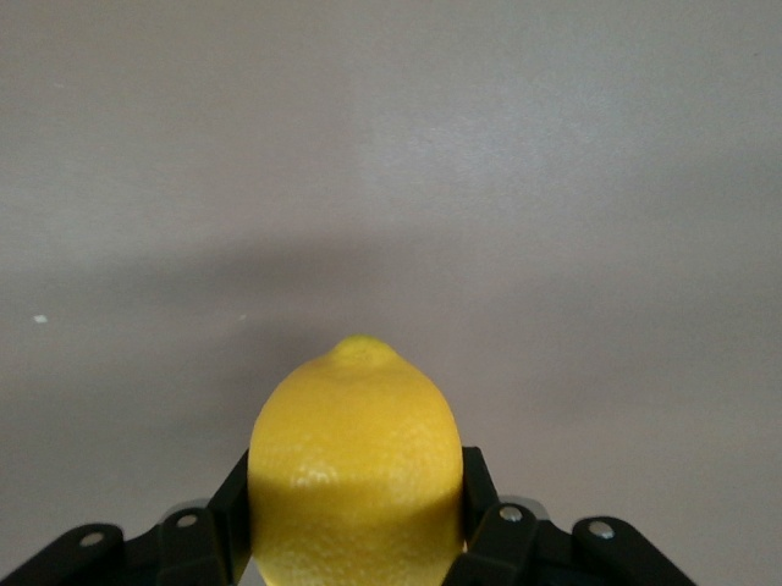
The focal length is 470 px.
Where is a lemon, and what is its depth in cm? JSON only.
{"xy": [354, 466], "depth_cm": 11.5}
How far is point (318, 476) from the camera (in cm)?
11.5
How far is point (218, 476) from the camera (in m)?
0.30
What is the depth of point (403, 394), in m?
0.13
